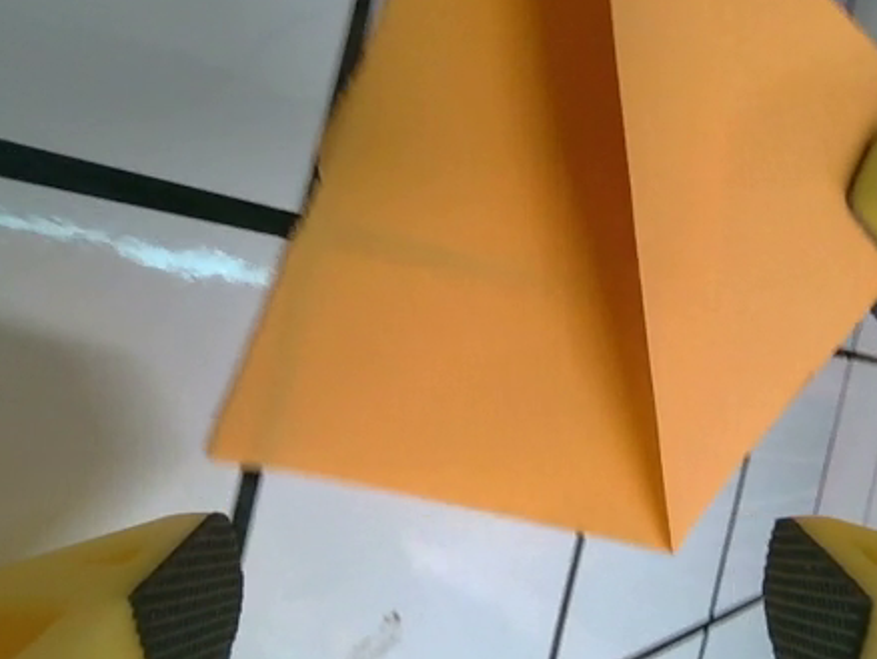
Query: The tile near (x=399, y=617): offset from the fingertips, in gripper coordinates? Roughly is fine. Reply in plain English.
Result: In the gripper's own frame, the offset from the fingertips to the tile near (x=399, y=617) is 2 cm to the left, 5 cm down and 3 cm forward.
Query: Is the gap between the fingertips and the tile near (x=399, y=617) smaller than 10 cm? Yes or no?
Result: Yes
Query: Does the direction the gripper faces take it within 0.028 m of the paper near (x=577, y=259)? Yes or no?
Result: Yes
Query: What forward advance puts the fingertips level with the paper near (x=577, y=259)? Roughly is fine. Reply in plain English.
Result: Projected onto the approach axis, the distance from the fingertips to the paper near (x=577, y=259) comes to 7 cm.
